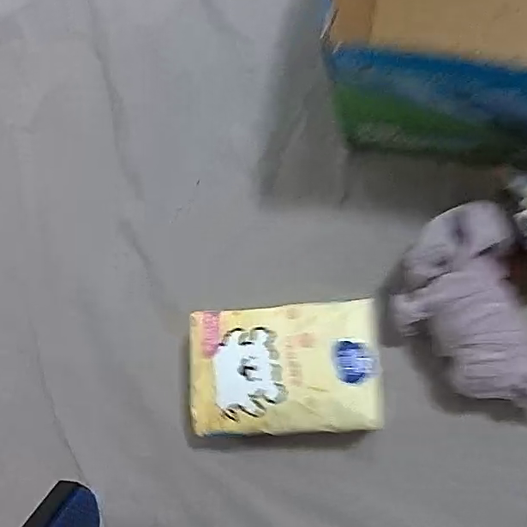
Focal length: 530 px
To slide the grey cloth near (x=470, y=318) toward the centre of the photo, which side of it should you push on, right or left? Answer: right
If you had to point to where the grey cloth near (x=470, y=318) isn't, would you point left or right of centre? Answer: left
